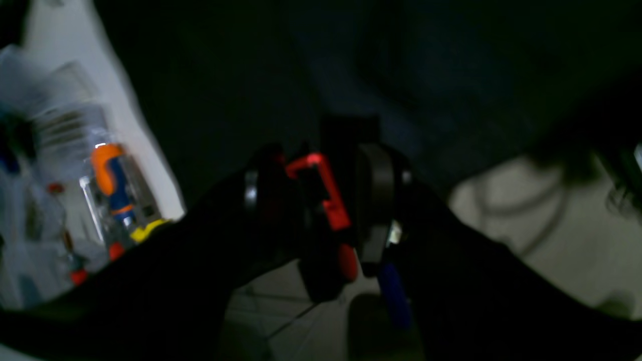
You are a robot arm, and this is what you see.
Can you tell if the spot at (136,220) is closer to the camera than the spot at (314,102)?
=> No
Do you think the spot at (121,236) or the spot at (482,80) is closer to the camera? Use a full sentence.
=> Out of the spot at (121,236) and the spot at (482,80), closest to the camera is the spot at (482,80).
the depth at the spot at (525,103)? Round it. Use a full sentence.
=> The camera's distance to the spot at (525,103) comes out to 14 cm.
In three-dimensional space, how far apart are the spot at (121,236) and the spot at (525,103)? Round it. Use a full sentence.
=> The real-world distance between the spot at (121,236) and the spot at (525,103) is approximately 34 cm.
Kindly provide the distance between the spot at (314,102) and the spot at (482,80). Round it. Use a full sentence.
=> The straight-line distance between the spot at (314,102) and the spot at (482,80) is 10 cm.
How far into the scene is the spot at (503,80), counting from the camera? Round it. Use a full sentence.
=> The camera is separated from the spot at (503,80) by 14 cm.
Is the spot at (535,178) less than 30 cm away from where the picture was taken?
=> Yes
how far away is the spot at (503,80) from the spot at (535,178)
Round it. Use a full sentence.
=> distance from the spot at (535,178) to the spot at (503,80) is roughly 6 cm
